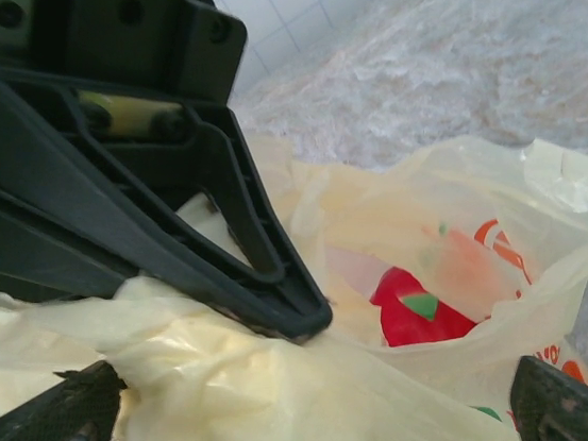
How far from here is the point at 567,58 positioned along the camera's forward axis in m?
0.449

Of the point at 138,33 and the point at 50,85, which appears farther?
the point at 138,33

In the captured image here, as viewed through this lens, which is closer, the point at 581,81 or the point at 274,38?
the point at 581,81

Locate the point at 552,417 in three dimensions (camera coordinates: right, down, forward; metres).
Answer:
(0.049, 0.037, 0.075)

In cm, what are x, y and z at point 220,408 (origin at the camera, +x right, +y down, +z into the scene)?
(-1.4, 3.6, 7.9)

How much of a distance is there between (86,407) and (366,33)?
663mm

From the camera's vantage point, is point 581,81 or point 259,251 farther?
point 581,81

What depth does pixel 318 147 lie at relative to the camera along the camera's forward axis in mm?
556

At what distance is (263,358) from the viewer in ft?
0.254

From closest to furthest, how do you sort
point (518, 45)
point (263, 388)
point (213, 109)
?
point (263, 388) < point (213, 109) < point (518, 45)

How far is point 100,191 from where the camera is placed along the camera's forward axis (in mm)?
80

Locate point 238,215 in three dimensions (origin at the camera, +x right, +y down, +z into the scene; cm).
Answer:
(-1.4, -0.1, 10.6)

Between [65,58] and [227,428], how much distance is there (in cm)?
9.3

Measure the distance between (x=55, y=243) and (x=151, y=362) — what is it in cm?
3.2

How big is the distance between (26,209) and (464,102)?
1.605 ft

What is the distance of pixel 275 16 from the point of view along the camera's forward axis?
2.279 feet

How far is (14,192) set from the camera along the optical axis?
0.294 feet

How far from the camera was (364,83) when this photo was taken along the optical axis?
1.907 ft

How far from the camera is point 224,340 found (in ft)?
0.258

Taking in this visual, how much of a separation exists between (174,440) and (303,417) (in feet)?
0.100

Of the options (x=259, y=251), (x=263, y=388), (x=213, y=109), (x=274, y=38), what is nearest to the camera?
(x=263, y=388)

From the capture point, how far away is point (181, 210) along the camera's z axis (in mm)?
117

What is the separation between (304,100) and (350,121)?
10.2 cm
